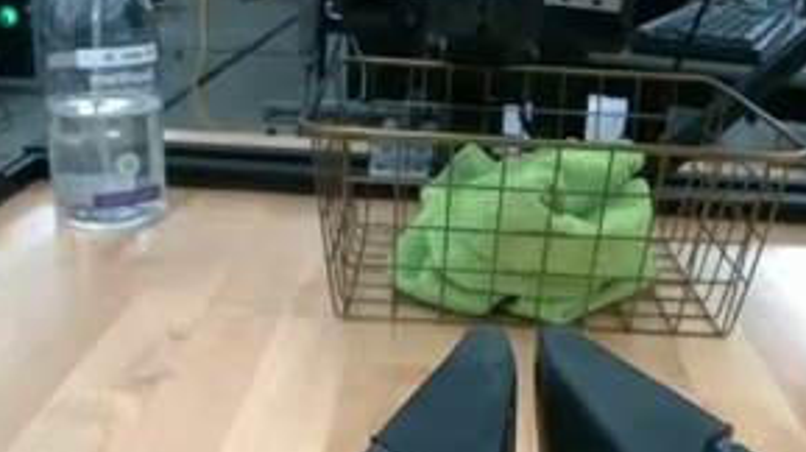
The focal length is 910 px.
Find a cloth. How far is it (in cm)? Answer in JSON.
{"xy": [522, 244], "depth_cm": 53.2}
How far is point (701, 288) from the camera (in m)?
0.623
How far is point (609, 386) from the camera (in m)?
0.086
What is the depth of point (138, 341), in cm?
51.4
